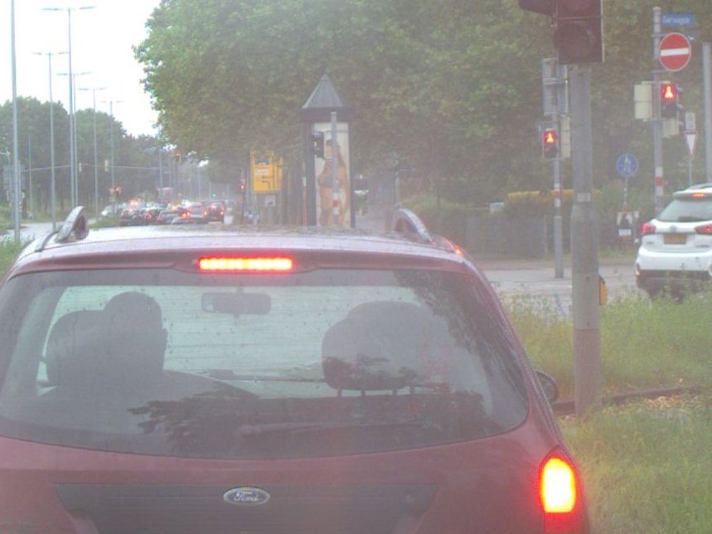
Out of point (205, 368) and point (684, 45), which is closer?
point (205, 368)

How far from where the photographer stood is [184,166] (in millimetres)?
6108

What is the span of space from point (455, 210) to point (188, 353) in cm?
65

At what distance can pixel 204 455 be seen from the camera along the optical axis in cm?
612

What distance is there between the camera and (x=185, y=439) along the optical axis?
240 inches

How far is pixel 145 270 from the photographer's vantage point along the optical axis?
20.1 ft

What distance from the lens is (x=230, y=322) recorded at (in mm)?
6148

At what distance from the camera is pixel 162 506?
20.0 ft

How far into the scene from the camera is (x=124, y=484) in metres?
6.07

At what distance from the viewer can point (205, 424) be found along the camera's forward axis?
6130mm

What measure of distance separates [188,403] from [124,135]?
0.59 m

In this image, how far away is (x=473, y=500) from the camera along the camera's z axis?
6113 millimetres

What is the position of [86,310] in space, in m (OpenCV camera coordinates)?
(-0.58, 0.09, 6.17)

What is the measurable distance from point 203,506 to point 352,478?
32 cm

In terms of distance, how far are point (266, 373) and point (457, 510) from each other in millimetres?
499

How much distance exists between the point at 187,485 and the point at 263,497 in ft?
0.54

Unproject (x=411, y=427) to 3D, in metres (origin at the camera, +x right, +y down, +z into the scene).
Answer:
(0.12, 0.34, 6.09)

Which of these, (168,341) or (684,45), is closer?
(168,341)

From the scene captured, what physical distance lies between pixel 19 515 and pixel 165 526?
0.31 metres

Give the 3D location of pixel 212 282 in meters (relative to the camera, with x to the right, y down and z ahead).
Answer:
(-0.31, 0.03, 6.21)
